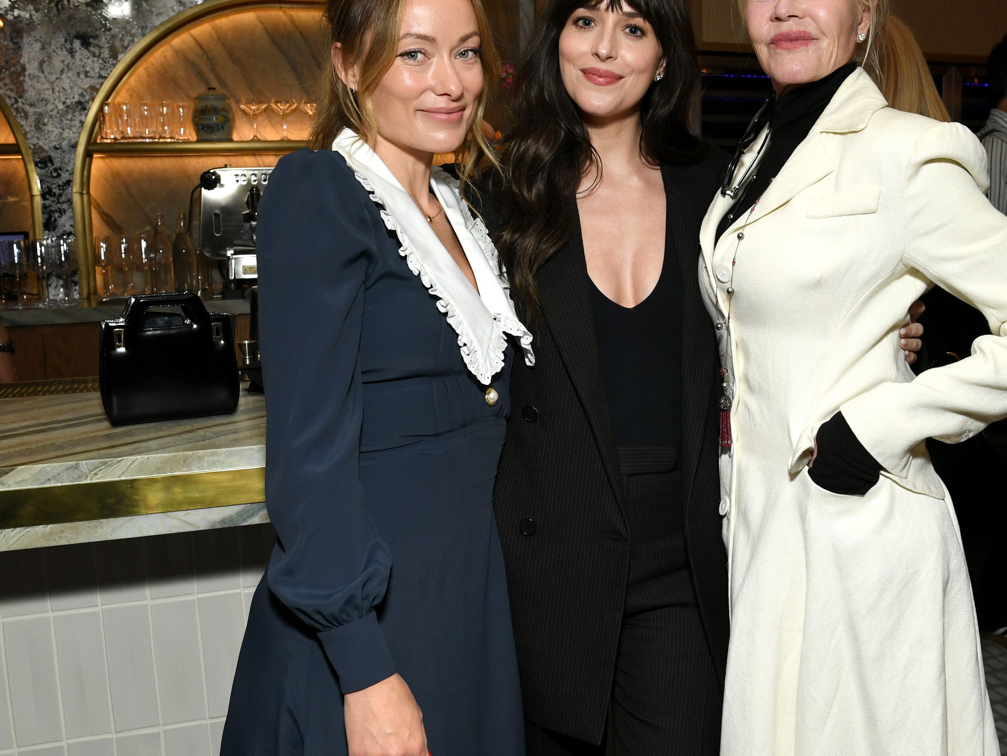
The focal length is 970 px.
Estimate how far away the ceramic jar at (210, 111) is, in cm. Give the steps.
Edges: (211, 87), (211, 141)
Actual size ≈ 26.9 cm
Apparent size = 141 - 87 = 54 px
Depth = focal length · actual size / apparent size = 970 · 26.9 / 54 = 483.2 cm
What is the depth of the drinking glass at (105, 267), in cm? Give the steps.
Edges: (105, 236), (105, 298)
Actual size ≈ 30.6 cm
Apparent size = 298 - 236 = 62 px
Depth = focal length · actual size / apparent size = 970 · 30.6 / 62 = 478.7 cm
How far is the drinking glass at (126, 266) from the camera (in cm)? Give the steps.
Edges: (127, 236), (127, 296)
Actual size ≈ 29.4 cm
Apparent size = 296 - 236 = 60 px
Depth = focal length · actual size / apparent size = 970 · 29.4 / 60 = 475.3 cm
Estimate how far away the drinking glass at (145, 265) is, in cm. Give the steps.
Edges: (144, 230), (143, 293)
Actual size ≈ 31.4 cm
Apparent size = √((144 - 143)² + (293 - 230)²) = 63 px
Depth = focal length · actual size / apparent size = 970 · 31.4 / 63 = 483.5 cm
